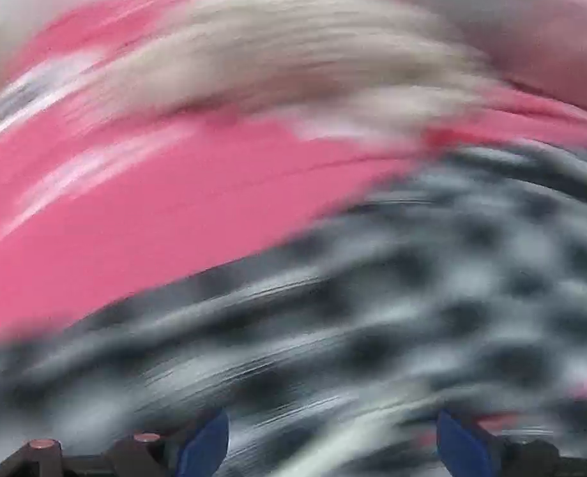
How far is the spot at pixel [503, 378] from me, looking through this camera, in cm? Leave out the unit.
=> 25.8
The point at [290, 53] nearer to the lens than the pink bedsheet at [124, 225]?
=> No.
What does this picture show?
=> It is a motion-blurred close-up of black-and-white checked fabric beside pink fabric, with a beige, soft-looking item at the top and gripper tips at the bottom.
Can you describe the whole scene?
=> The view is strongly blurred by motion and filled mostly with fabric. A black-and-white checked cloth covers the lower part and right side, with pink material with pale streaks at the upper left and a beige, soft-looking item along the top. Dark gripper parts with blue sections reach in from the bottom edge.
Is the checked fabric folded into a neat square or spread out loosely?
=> It is spread out loosely.
